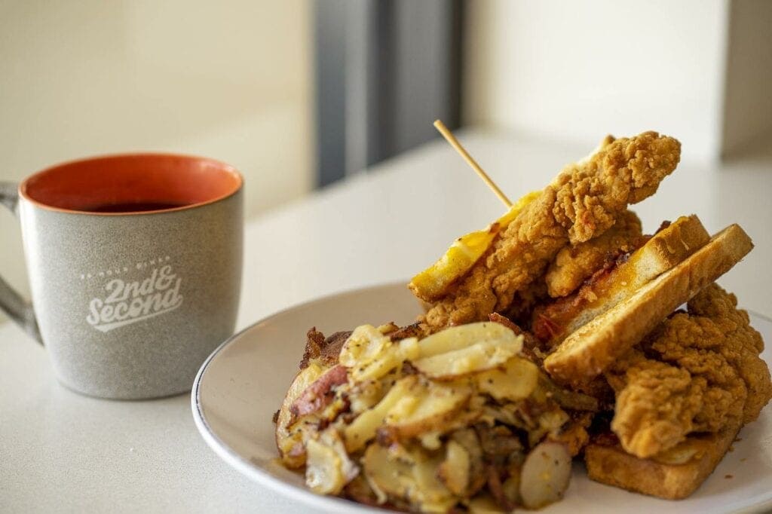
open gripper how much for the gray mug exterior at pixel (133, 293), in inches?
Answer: Approx. 3.7 inches
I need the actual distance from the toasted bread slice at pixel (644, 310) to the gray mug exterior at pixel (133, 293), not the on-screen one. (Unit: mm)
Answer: Approx. 227 millimetres
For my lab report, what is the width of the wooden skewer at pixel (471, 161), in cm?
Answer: Approx. 0.3 centimetres
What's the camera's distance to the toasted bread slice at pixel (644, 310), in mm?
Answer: Approx. 644 millimetres
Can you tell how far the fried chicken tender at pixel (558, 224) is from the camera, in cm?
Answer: Approx. 70.0 centimetres
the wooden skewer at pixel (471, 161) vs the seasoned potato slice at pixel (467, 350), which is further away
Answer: The wooden skewer
